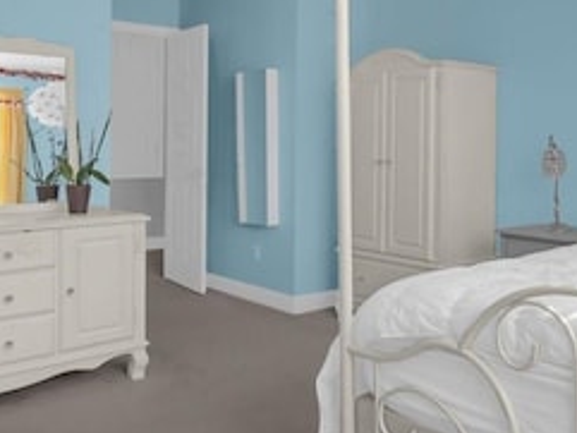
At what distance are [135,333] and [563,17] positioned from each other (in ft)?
9.65

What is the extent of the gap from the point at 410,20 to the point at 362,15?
0.52 m

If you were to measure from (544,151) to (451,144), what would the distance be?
56cm

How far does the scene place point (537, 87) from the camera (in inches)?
169

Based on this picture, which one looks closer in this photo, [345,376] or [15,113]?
[345,376]

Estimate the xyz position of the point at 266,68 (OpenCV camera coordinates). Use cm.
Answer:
(-15, -111, 551)

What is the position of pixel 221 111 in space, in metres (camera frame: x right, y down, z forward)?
(-0.52, -0.86, 6.07)

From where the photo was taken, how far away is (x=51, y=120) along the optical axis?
13.8 ft

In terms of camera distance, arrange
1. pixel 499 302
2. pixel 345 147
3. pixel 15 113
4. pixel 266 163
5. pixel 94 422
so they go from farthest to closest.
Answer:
pixel 266 163 > pixel 15 113 > pixel 94 422 > pixel 345 147 > pixel 499 302

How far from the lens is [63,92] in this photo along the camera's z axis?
13.8 feet

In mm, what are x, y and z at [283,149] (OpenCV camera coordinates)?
(-19, -496, 5421)

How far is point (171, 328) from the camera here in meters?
4.99

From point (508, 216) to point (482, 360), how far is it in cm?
290

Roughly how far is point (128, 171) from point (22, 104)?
3181mm

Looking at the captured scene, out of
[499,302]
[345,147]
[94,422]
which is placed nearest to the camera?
[499,302]

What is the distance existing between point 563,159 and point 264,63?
2.43m

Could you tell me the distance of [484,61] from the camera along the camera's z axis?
15.2 feet

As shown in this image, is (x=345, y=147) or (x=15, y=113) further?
(x=15, y=113)

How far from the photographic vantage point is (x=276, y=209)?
5.45 m

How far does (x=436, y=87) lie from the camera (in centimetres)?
431

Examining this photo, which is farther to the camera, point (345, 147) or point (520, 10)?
point (520, 10)

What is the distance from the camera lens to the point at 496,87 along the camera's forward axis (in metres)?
4.57

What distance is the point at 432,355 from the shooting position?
2.00 m
